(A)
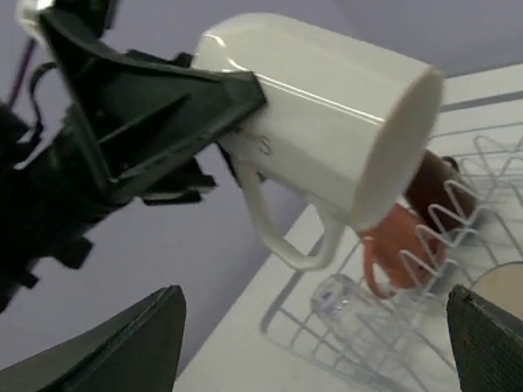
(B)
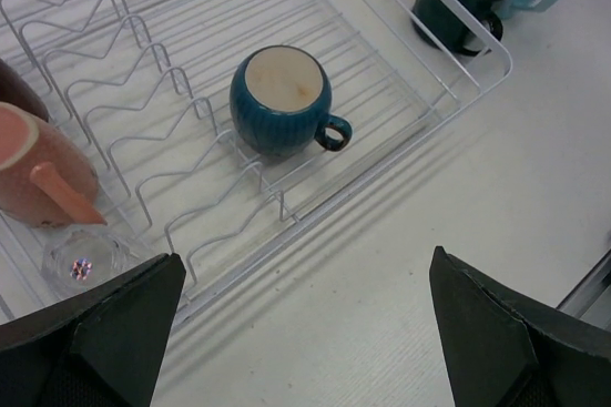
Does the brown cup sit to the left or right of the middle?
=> left
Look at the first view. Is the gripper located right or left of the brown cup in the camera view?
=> left
